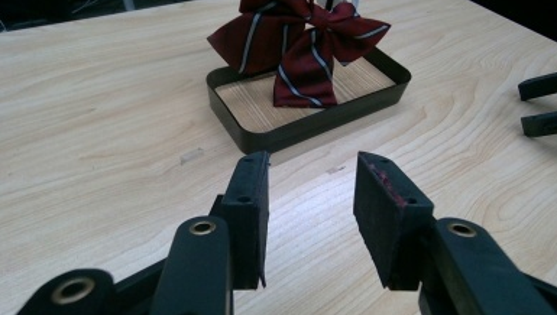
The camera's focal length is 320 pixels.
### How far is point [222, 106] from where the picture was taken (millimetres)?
The depth is 277 mm.

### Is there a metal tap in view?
no

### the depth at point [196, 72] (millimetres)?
Point [196, 72] sits about 349 mm away.

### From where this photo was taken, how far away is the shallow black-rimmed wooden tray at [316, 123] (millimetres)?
285 mm.

